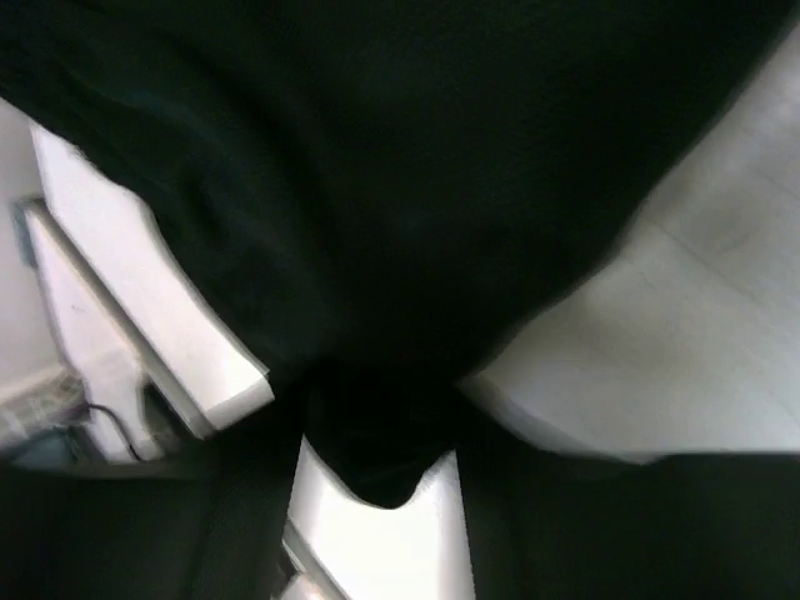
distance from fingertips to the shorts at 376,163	6.0 cm.
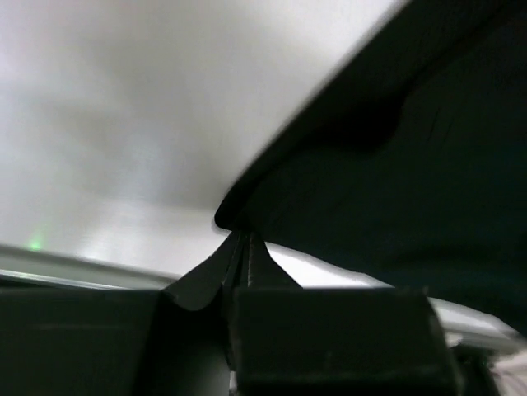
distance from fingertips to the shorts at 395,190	7.3 cm.
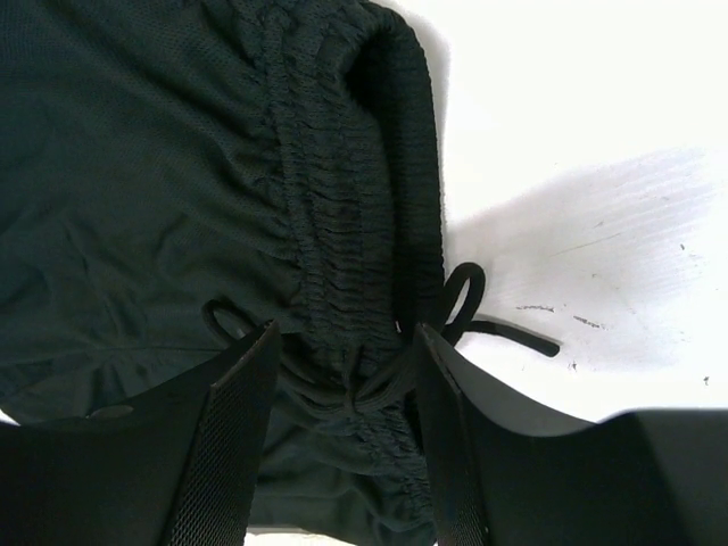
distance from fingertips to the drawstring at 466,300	7.1 cm.
